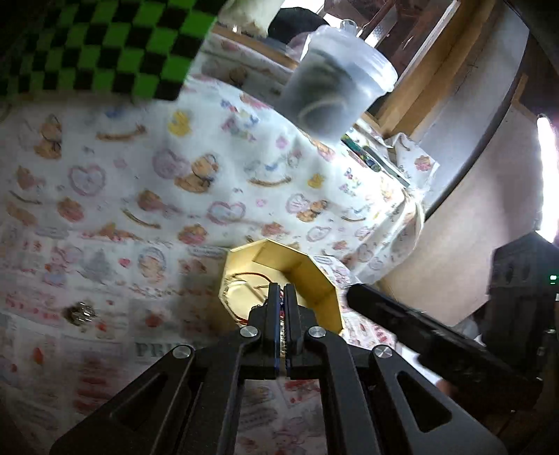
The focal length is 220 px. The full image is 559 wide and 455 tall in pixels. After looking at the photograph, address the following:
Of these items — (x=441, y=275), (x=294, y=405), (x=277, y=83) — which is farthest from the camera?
(x=441, y=275)

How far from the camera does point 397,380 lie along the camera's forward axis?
0.052 m

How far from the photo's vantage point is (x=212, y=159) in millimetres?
148

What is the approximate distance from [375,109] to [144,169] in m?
0.428

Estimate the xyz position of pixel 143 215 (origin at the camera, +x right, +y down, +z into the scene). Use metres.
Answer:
(-0.118, -0.017, 0.162)

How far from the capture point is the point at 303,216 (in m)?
0.238

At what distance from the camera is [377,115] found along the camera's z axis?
0.354 metres

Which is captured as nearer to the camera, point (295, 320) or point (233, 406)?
point (233, 406)

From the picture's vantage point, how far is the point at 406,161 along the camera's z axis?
333mm

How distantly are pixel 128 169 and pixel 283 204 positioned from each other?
0.481ft

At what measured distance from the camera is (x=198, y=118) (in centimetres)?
11.9

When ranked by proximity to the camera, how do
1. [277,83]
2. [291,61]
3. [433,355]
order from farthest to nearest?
[291,61] → [277,83] → [433,355]

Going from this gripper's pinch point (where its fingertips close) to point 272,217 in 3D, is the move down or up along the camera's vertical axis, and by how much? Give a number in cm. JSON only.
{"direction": "up", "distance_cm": 5.2}

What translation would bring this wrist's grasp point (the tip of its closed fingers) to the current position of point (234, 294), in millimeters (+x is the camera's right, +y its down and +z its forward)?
(-41, 22, 65)

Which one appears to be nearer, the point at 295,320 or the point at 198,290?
the point at 295,320

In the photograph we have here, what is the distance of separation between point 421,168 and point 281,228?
0.292 m

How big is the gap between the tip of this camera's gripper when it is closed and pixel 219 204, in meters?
0.095

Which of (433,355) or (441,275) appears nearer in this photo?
(433,355)

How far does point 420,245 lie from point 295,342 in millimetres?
381

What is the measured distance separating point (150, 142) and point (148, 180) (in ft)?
0.110

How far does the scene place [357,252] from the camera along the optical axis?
351mm

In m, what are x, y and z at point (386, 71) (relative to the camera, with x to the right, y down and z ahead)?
(0.098, -0.146, 0.134)

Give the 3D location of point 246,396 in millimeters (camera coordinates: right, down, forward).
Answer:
(-25, 127, 132)

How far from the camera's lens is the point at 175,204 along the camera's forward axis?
167 millimetres

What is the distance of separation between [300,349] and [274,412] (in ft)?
0.382

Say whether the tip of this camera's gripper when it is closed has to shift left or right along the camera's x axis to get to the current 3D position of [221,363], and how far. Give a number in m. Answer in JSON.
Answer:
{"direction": "left", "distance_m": 0.018}

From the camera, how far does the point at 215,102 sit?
11.9 centimetres
